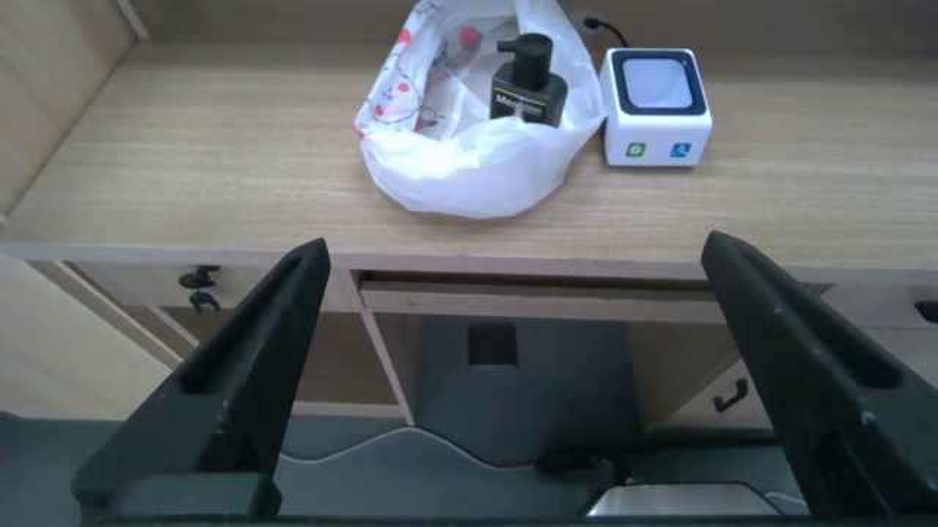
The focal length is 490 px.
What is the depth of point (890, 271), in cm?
45.0
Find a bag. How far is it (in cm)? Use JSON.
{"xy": [469, 132], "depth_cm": 41.8}
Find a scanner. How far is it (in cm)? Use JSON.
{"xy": [658, 107], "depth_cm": 47.3}
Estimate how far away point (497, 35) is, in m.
0.606
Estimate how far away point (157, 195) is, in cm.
47.9
